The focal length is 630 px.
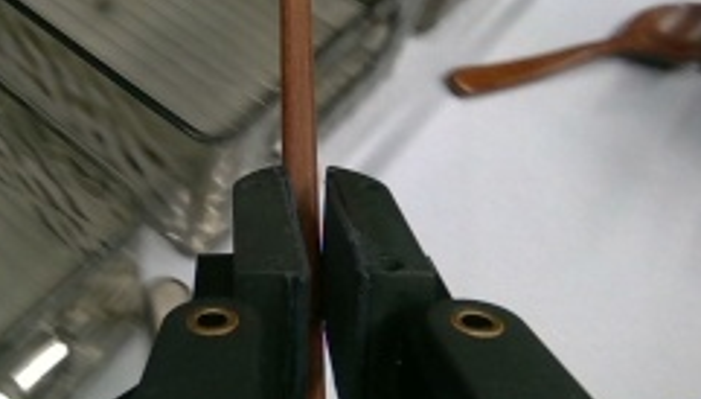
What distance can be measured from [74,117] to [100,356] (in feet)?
0.28

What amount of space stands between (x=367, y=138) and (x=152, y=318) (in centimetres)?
13.0

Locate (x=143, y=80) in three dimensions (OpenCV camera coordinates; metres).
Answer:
(-0.095, -0.055, 0.278)

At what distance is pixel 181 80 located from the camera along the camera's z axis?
0.28m

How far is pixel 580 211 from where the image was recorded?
12.01 inches

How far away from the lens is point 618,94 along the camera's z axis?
0.36 metres

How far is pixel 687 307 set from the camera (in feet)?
0.96

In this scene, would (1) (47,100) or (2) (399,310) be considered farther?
(1) (47,100)

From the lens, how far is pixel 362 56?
25.7cm

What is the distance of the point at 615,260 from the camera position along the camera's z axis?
295 millimetres

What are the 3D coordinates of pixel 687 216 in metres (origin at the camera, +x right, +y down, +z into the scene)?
(0.154, 0.008, 0.321)

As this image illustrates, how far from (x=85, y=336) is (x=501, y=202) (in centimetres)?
19.1

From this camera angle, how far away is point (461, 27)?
13.97 inches

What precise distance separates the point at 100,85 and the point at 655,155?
27.3 cm

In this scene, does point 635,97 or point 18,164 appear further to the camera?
point 635,97

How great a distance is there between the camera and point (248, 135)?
0.616ft

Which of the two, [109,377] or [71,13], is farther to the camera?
[71,13]
